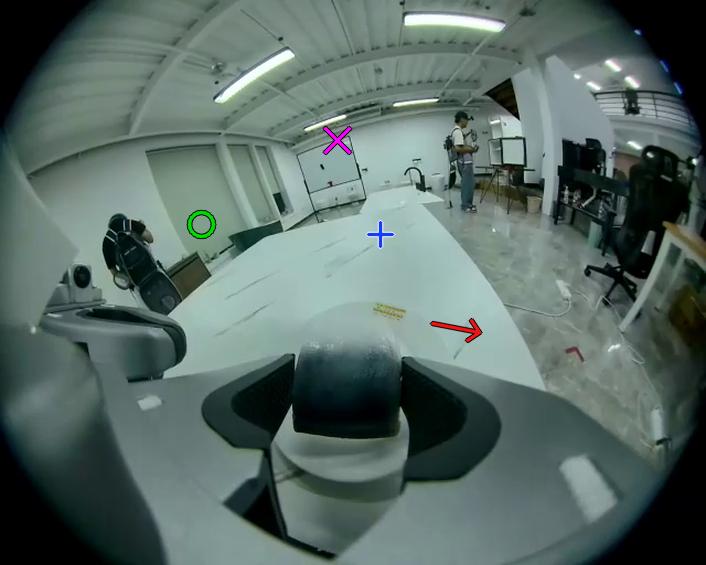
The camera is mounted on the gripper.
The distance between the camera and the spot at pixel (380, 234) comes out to 0.38 metres.
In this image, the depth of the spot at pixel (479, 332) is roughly 0.13 metres.
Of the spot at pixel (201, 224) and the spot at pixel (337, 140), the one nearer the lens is the spot at pixel (201, 224).
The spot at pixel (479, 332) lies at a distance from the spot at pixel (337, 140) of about 3.87 metres.
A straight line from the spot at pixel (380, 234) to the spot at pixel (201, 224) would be 3.54 metres long.
